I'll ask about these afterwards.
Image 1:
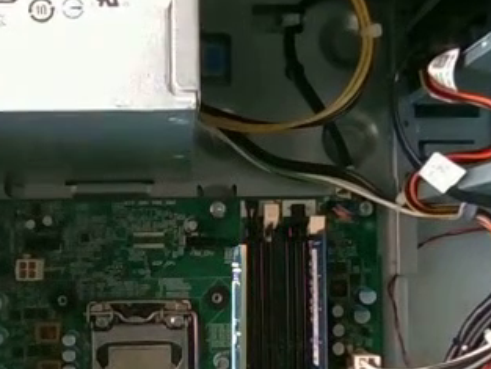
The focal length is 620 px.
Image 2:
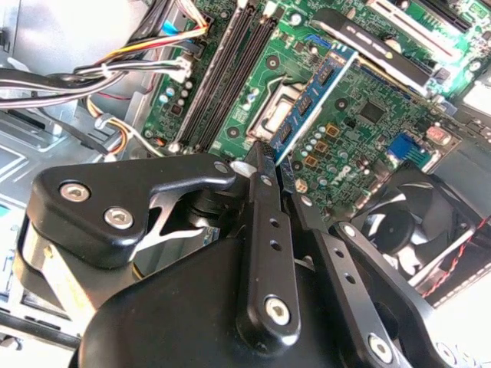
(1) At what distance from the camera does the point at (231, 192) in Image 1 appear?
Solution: From the look of it, the point at (231, 192) in Image 1 is 31.7 cm from the camera.
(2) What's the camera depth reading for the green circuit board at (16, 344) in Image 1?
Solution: Measured from the camera, the green circuit board at (16, 344) in Image 1 is 28.8 cm away.
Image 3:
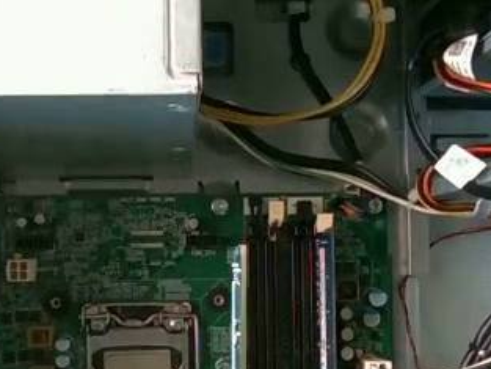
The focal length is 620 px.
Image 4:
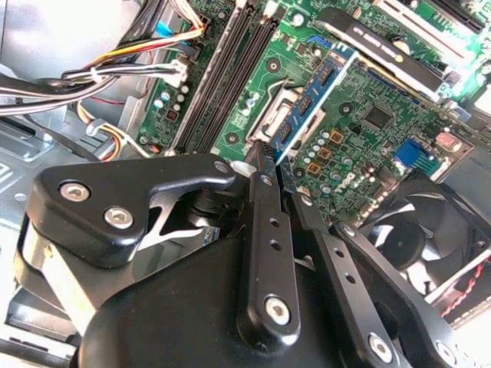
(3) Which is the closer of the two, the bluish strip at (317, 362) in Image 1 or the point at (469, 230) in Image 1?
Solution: Of the bluish strip at (317, 362) in Image 1 and the point at (469, 230) in Image 1, the camera is closer to the bluish strip at (317, 362) in Image 1.
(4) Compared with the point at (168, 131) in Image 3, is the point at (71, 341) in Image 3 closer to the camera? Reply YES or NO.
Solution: NO
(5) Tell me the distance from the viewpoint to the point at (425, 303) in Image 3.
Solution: Seen from the camera, the point at (425, 303) in Image 3 lies at a depth of 31.2 cm.
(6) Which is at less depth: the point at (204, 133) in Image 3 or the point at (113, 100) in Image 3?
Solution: Of the point at (113, 100) in Image 3 and the point at (204, 133) in Image 3, the one nearer the lens is the point at (113, 100) in Image 3.
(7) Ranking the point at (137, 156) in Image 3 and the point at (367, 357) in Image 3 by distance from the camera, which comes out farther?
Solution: Measured from the camera, the farther of the point at (137, 156) in Image 3 and the point at (367, 357) in Image 3 is the point at (367, 357) in Image 3.
